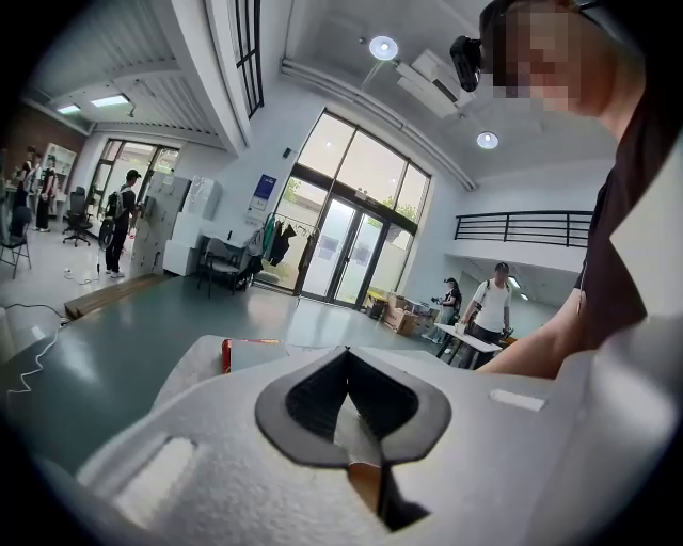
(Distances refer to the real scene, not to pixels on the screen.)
The point at [447, 235] lies at a distance from the point at [417, 293] of about 2.0 metres.
The picture puts the point at [422, 273] at a depth of 4.1 metres.
The range from the camera to the red book at [227, 355] is 0.3 metres.
The picture puts the point at [254, 243] at a depth of 2.6 metres.
Of the point at [418, 321] and the point at [386, 401], the lower depth value goes to the point at [386, 401].
distance from the red book at [227, 355] to the point at [386, 401] is roughly 0.4 metres
